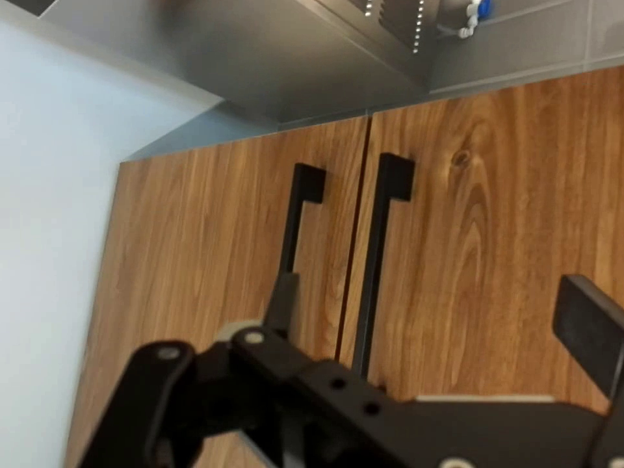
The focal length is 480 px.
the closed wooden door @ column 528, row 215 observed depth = 31 cm
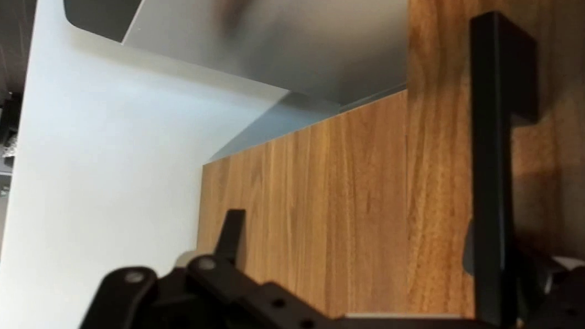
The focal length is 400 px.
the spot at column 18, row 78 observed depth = 400 cm
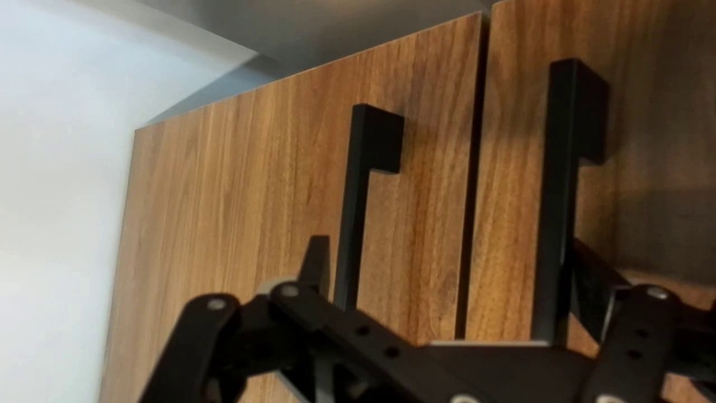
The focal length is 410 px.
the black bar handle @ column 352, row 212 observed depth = 21 cm
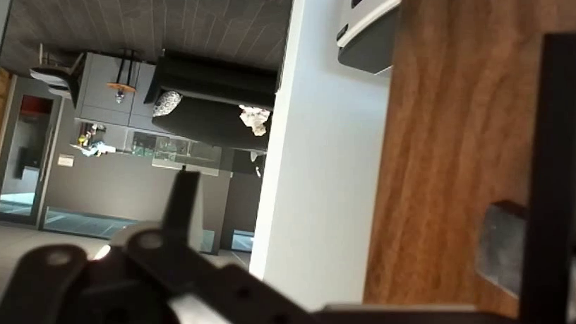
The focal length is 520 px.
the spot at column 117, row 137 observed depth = 658 cm
